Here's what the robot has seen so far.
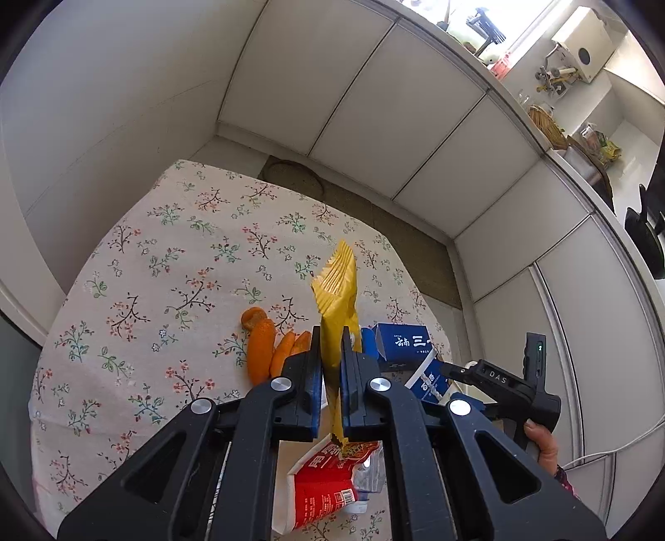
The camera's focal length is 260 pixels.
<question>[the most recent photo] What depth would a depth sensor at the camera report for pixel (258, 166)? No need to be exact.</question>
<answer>about 35 inches</answer>
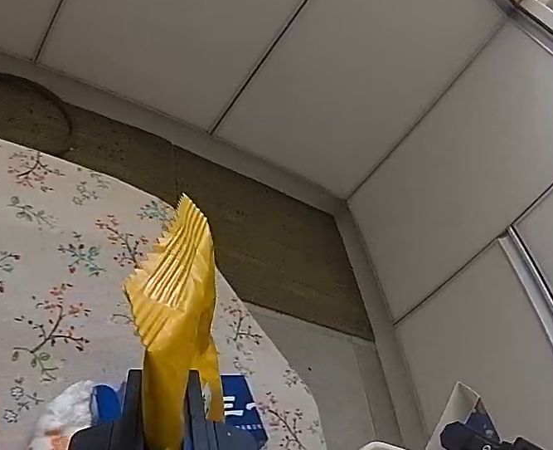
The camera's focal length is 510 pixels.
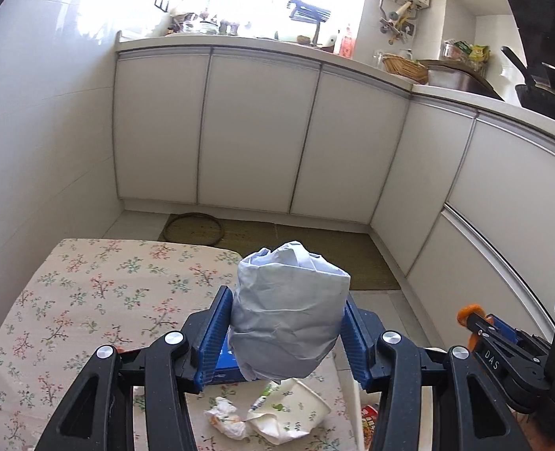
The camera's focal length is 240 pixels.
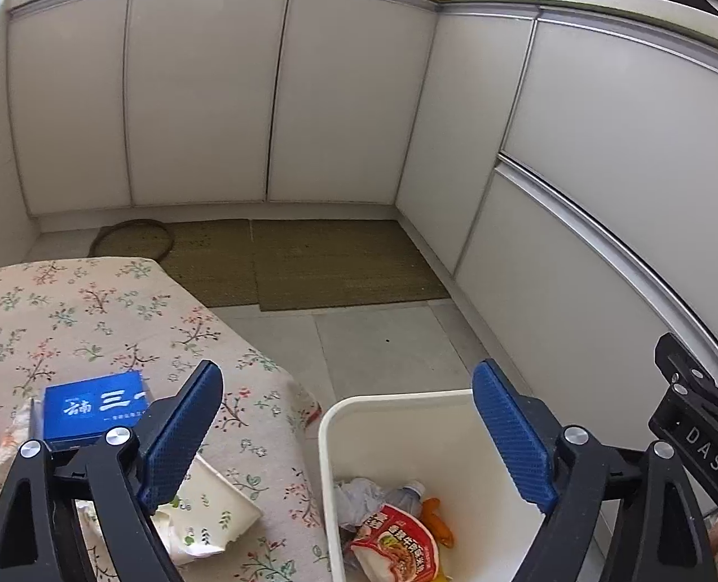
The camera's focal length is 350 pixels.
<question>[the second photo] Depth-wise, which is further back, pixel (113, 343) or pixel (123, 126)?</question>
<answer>pixel (123, 126)</answer>
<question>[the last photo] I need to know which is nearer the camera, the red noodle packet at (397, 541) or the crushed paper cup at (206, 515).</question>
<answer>the crushed paper cup</answer>
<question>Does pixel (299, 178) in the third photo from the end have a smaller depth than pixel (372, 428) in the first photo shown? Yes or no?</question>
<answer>no</answer>
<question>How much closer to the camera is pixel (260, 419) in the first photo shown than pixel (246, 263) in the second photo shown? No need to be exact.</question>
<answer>37 inches</answer>
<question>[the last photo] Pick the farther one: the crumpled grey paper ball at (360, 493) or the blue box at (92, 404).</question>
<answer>the crumpled grey paper ball</answer>
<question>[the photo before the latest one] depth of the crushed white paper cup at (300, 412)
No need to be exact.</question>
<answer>about 9 inches</answer>
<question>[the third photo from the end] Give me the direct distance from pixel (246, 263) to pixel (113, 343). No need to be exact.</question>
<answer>about 25 inches</answer>
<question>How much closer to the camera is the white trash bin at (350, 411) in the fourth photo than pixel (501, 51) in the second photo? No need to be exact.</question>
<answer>27 inches</answer>
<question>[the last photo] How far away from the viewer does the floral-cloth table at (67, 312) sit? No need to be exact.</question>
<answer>about 12 inches</answer>
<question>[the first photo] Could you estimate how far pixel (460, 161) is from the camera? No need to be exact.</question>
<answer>about 34 inches</answer>
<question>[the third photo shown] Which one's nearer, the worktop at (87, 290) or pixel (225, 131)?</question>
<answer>the worktop at (87, 290)</answer>
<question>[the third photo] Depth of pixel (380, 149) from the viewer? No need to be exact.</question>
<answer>about 36 inches</answer>
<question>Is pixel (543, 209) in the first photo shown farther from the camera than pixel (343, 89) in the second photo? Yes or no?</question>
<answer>no</answer>
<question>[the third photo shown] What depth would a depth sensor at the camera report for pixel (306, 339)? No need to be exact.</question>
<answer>about 4 inches</answer>
